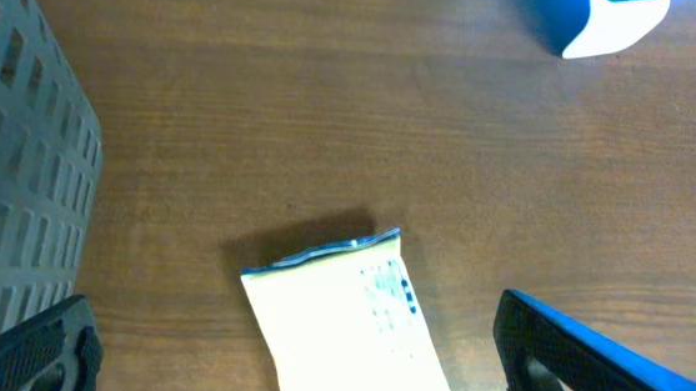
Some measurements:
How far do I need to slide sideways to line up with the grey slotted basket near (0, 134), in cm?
13.9 cm left.
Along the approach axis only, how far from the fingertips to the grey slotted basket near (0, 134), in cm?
10.5 cm.
